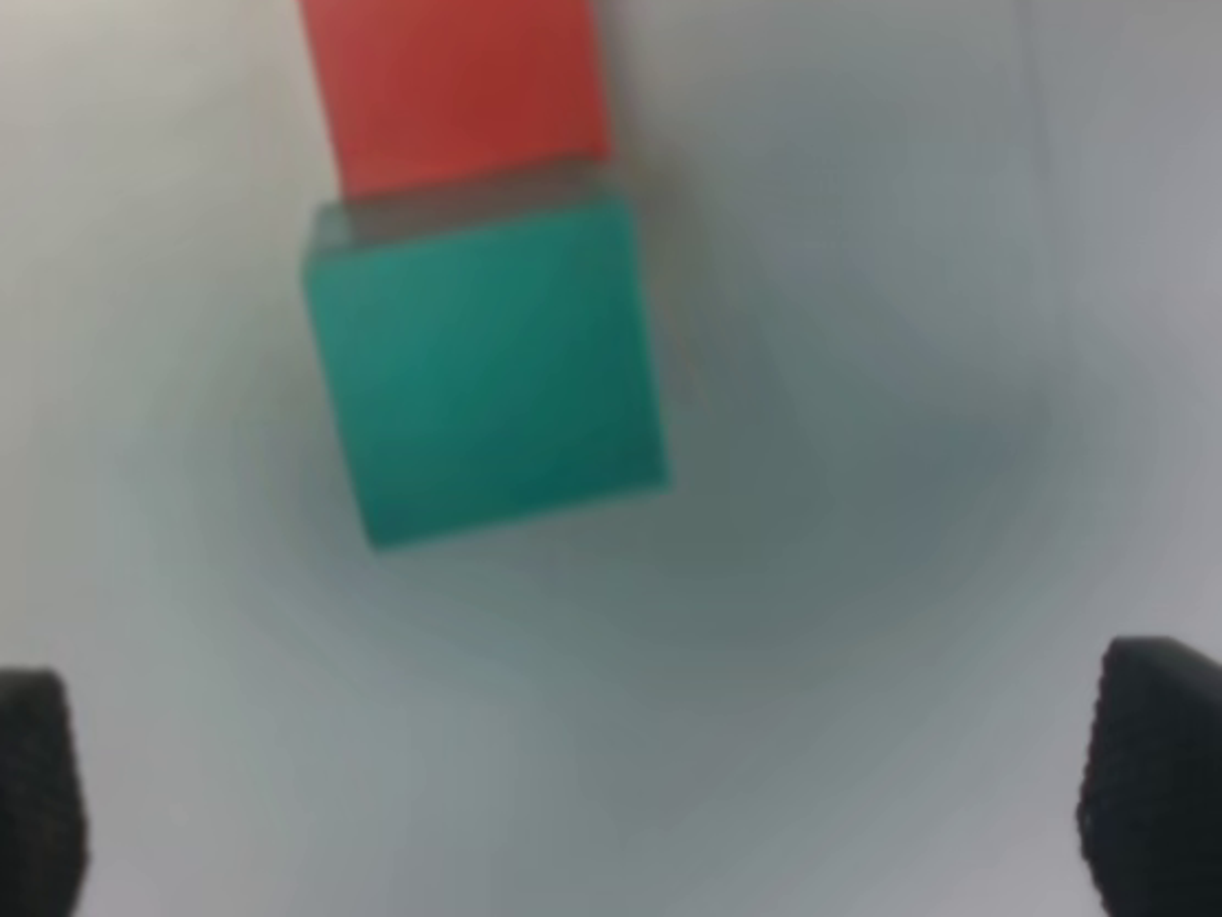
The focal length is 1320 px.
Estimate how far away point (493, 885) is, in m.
0.273
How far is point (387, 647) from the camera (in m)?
0.255
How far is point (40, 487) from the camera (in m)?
0.237
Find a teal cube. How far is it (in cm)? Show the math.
Position in the image: (478, 311)
Edges: (453, 188), (526, 516)
Apparent size = sqrt((526 - 453)**2 + (516 - 188)**2) = 336 px
Real size ~ 4.5 cm
Depth = focal length * real size / apparent size = 1320 * 4.5 / 336 = 17.7 cm
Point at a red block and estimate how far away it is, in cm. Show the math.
Position in the image: (447, 14)
Edges: (318, 71), (591, 16)
Apparent size = sqrt((591 - 318)**2 + (71 - 16)**2) = 278 px
Real size ~ 3.9 cm
Depth = focal length * real size / apparent size = 1320 * 3.9 / 278 = 18.5 cm
